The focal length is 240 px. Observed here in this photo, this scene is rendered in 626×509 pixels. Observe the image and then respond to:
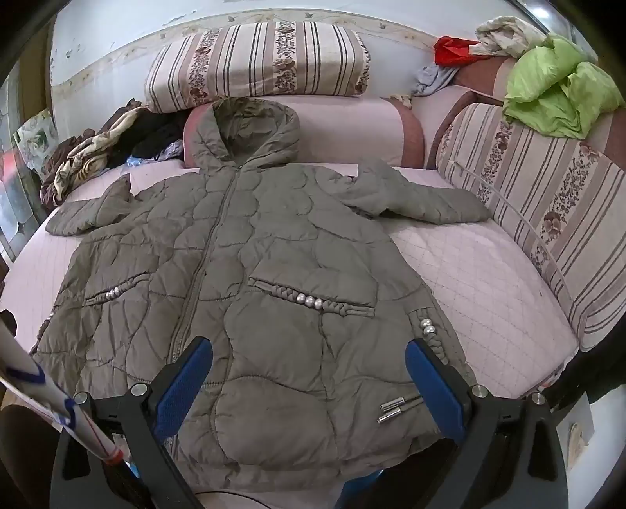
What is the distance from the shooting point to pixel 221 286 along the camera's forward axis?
0.251 meters

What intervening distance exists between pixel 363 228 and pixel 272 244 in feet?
0.442

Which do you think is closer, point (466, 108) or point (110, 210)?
point (110, 210)

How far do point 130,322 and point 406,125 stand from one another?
89.0 cm

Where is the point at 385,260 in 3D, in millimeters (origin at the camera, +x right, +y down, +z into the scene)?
(93, -11, 283)

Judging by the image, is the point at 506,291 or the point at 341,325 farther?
the point at 506,291

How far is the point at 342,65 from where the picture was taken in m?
0.537

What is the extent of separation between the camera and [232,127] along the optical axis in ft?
1.834

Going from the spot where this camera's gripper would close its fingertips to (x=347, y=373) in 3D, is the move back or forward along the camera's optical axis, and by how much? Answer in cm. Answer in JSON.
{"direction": "forward", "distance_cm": 6.3}

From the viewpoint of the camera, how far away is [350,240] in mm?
326

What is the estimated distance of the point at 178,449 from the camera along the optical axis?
128mm

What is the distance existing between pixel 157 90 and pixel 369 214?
79.2cm

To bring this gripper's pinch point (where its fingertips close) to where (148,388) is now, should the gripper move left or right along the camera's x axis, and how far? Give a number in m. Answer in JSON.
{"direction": "left", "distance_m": 0.058}

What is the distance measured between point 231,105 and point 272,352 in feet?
2.111

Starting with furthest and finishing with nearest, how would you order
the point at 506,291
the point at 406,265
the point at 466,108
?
the point at 466,108, the point at 506,291, the point at 406,265

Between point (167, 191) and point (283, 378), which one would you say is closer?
point (283, 378)

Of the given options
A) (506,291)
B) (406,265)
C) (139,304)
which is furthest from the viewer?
(506,291)

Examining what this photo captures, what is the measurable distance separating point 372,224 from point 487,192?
17.75 inches

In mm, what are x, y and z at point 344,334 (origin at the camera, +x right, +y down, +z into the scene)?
(33, 61, 219)

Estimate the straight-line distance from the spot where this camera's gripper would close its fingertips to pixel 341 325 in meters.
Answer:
0.106

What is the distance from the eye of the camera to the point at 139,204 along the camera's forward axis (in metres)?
0.404

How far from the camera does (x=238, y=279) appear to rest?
0.851ft

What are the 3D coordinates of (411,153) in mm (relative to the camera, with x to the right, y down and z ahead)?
(346, -400, 701)

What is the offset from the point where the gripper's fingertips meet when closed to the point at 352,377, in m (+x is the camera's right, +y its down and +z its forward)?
(0.035, 0.055, 0.059)

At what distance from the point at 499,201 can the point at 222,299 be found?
0.667 meters

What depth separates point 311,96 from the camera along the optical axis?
63.5cm

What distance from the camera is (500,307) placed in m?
0.290
